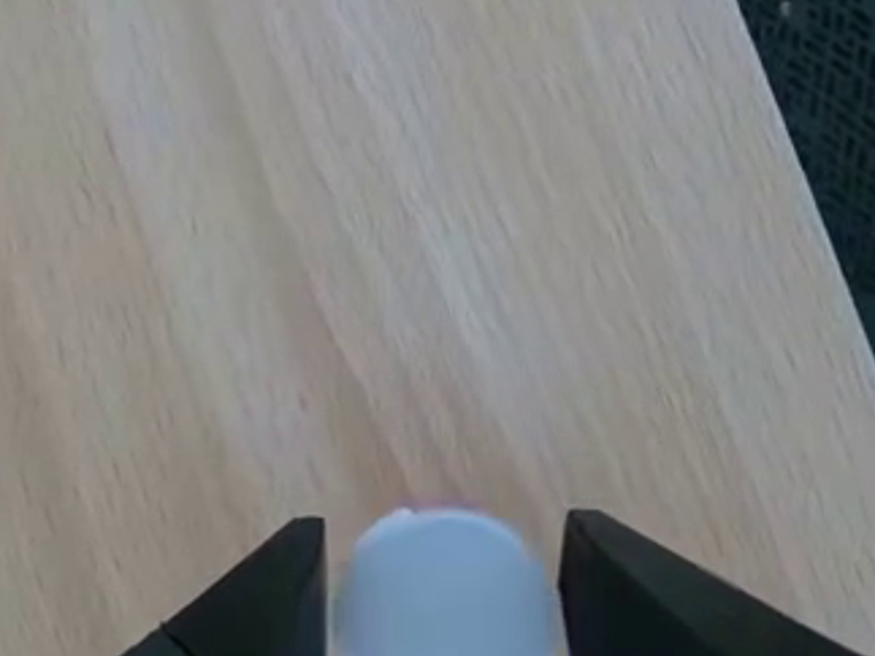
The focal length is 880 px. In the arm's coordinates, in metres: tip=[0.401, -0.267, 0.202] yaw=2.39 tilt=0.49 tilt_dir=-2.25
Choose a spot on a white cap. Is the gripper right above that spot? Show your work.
White cap: at (437, 622)
Where the gripper would land: (442, 552)
Gap right in the picture ≈ -0.002 m
Gap up in the picture ≈ -0.006 m
Picture right, in the arm's axes = (cos(yaw), sin(yaw)) = (cos(2.39), sin(2.39)) = (-0.731, 0.683)
Picture up, in the arm's axes = (-sin(yaw), cos(yaw)) = (-0.683, -0.731)
Move = gap right · picture right + gap up · picture up = -0.002 · (-0.731, 0.683) + (-0.006) · (-0.683, -0.731) = (0.006, 0.003) m
Goal = tip + move = (0.401, -0.267) + (0.006, 0.003) = (0.407, -0.264) m
Distance to move = √(0.006² + 0.003²) = 0.007 m
Lined up (within 0.02 m)? 0.007 < 0.02, so yes
